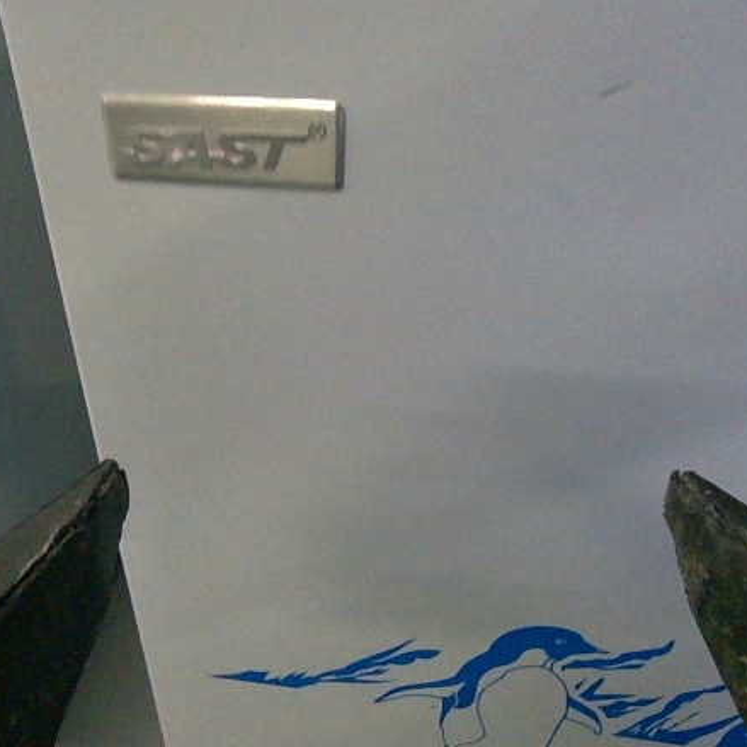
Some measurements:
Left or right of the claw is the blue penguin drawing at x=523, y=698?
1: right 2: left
1
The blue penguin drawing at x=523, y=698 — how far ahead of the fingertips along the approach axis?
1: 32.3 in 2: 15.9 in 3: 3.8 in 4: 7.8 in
3
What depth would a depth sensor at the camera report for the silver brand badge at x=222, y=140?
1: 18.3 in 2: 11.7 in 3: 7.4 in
3
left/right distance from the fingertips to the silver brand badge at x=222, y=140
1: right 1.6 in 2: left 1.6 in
2
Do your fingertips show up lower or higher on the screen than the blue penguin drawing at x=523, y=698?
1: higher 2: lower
1
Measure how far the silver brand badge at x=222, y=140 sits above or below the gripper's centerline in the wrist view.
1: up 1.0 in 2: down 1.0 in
1
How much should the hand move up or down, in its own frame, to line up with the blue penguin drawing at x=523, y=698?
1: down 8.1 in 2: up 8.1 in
1
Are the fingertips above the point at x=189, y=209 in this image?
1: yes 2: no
2
